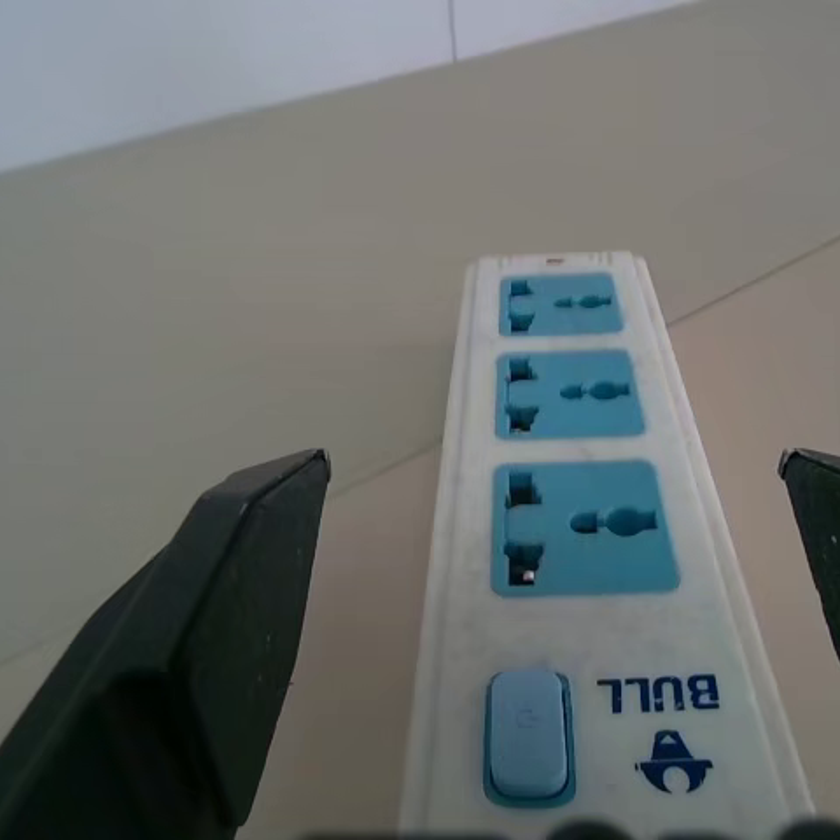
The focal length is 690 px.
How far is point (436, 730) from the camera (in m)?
0.097
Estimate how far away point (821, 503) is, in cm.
9.6
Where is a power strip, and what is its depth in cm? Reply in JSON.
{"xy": [597, 683], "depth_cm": 10.1}
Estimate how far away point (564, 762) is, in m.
0.091
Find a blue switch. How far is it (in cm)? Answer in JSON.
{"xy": [527, 774], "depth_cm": 8.9}
